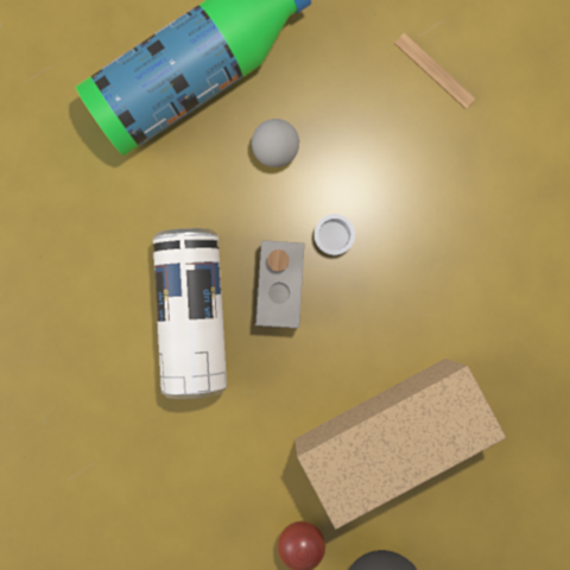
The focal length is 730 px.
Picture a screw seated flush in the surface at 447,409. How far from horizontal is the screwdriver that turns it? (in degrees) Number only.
90
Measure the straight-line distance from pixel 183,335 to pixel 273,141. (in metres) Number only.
0.171
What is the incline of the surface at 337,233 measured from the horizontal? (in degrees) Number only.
0
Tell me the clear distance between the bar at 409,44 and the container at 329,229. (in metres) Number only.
0.140
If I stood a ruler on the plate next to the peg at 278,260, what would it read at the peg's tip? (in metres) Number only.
0.010
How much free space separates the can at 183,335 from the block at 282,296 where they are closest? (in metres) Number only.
0.027
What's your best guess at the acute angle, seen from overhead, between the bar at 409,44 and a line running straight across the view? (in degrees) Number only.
43
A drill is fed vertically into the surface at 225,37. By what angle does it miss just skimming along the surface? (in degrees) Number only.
73
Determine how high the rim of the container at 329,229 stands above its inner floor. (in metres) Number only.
0.011
